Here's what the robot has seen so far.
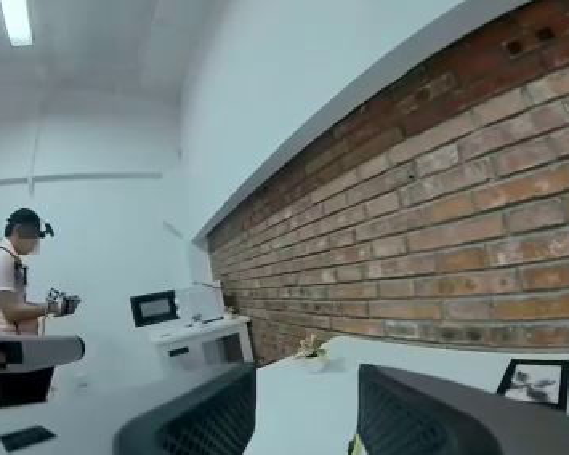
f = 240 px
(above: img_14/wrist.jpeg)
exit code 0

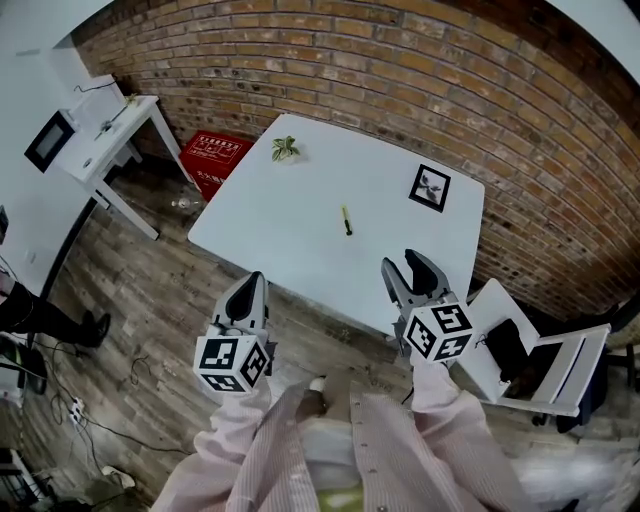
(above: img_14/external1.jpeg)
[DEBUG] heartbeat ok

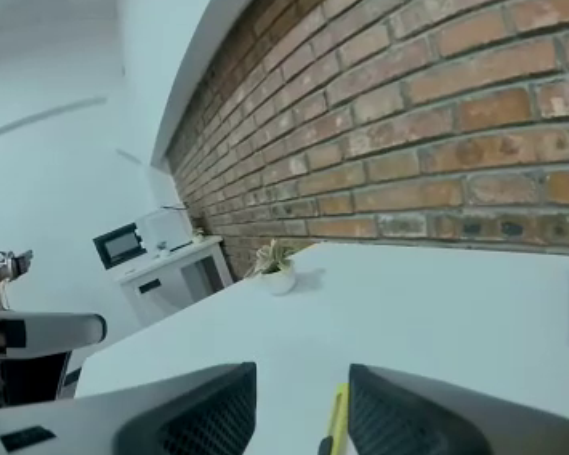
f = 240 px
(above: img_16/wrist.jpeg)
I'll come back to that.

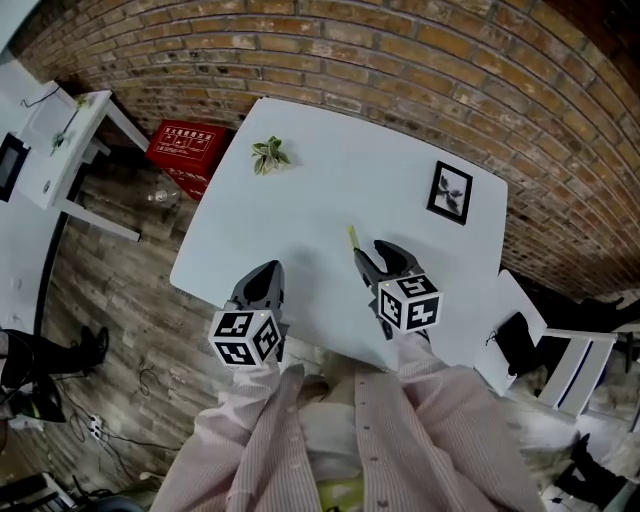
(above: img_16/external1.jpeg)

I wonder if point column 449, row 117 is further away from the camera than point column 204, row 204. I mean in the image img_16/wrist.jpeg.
Nope.
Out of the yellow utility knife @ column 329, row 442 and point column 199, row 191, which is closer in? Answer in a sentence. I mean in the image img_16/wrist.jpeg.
Pretty sure it's the yellow utility knife @ column 329, row 442.
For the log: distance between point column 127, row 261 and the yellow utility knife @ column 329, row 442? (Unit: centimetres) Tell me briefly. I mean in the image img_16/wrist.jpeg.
Approximately 176.1 cm.
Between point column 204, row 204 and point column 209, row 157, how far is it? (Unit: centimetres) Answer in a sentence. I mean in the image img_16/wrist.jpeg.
It comes to 34.9 cm.
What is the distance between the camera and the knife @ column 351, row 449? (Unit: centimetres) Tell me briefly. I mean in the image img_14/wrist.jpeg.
Around 23.7 cm.
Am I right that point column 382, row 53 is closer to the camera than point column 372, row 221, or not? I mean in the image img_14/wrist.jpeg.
Yep.
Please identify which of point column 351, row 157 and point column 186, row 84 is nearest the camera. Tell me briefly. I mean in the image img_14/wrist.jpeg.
Point column 351, row 157, by the look of it.
